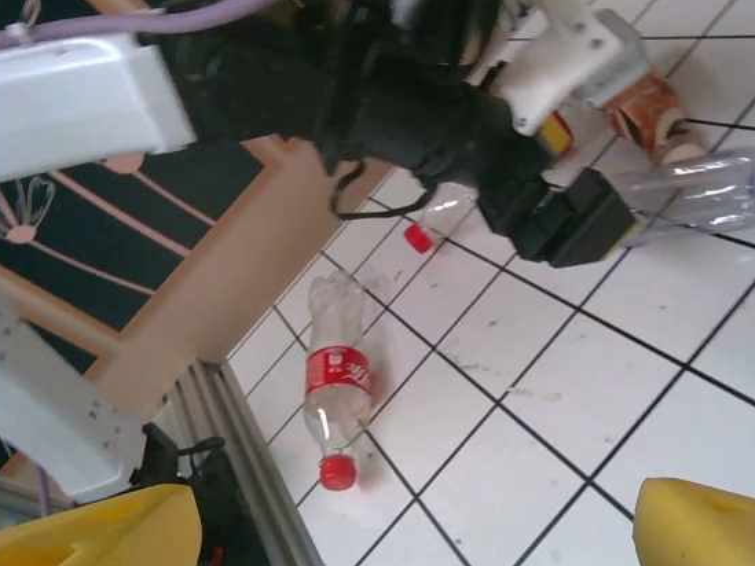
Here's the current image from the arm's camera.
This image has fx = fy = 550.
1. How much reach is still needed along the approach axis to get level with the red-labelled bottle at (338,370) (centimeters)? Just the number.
35.1
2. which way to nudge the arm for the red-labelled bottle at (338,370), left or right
left
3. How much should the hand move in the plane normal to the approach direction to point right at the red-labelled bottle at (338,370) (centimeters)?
left by 6.3, then down by 19.7
